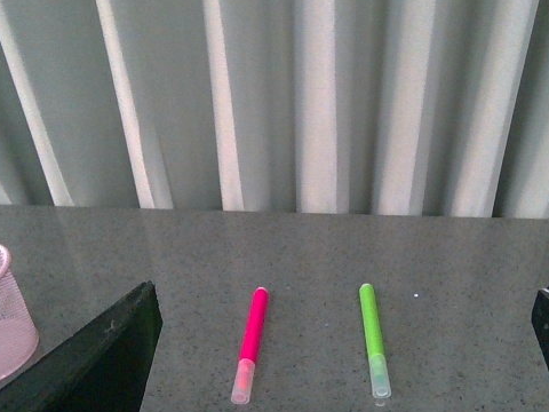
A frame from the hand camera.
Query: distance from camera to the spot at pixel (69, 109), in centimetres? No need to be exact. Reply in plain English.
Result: The camera sees the spot at pixel (69, 109) at a depth of 62 centimetres.
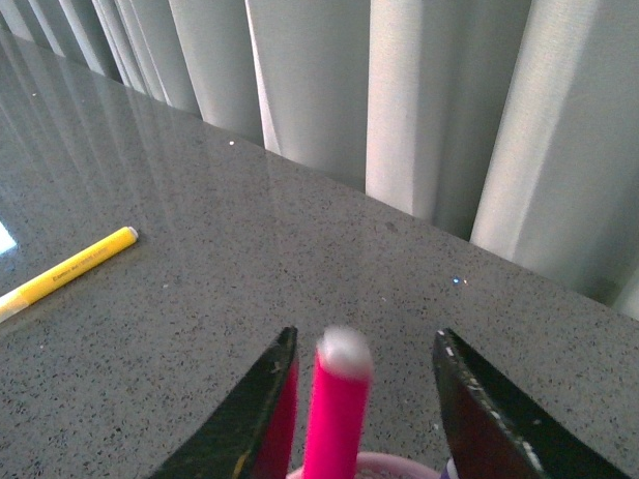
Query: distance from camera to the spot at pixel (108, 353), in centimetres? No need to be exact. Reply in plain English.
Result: The camera sees the spot at pixel (108, 353) at a depth of 28 centimetres.
